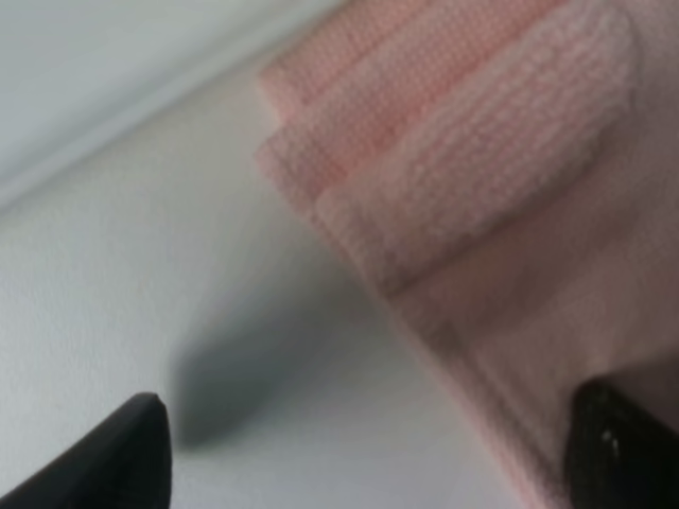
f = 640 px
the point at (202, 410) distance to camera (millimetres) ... 126
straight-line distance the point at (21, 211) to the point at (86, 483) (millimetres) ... 53
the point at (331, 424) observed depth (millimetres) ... 126
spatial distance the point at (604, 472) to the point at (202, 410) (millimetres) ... 73
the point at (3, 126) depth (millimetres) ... 113
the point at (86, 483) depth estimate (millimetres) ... 89
